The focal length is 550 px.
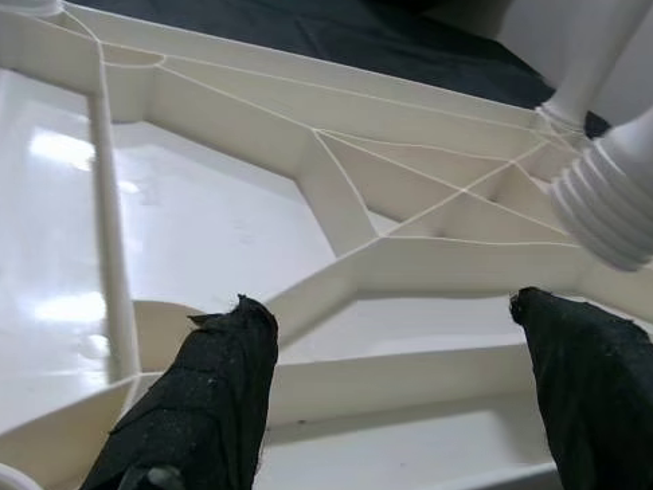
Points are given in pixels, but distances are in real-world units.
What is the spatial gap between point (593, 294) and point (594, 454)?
0.27m

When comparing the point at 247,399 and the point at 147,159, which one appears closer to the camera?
the point at 247,399

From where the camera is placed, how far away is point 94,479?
61mm

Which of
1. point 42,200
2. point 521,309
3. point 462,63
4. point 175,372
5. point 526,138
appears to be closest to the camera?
point 175,372

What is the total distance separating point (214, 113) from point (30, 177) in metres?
0.11

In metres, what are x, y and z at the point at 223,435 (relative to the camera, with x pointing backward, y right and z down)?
(-0.070, -0.013, 0.025)

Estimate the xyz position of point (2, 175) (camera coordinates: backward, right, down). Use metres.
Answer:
(-0.234, -0.133, -0.029)

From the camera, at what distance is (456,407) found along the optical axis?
20.6cm

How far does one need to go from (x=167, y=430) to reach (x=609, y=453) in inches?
2.19

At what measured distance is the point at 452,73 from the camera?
2.457 feet

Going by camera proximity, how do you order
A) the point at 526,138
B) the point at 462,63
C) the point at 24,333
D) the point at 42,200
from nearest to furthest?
the point at 24,333
the point at 42,200
the point at 526,138
the point at 462,63

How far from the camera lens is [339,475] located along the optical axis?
16.5 centimetres

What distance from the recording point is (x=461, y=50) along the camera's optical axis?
0.83 metres

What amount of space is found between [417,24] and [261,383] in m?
0.86

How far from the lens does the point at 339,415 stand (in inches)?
7.41

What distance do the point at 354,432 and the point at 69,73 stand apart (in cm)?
25.9

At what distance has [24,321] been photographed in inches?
7.03

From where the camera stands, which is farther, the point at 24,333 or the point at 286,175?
the point at 286,175

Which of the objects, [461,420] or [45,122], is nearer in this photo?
[461,420]

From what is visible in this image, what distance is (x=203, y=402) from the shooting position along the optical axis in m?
0.07

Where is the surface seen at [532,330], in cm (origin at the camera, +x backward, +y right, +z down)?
(-9.7, 3.8, 1.6)

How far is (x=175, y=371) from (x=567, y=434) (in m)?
0.06

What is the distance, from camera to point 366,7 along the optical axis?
0.84 m
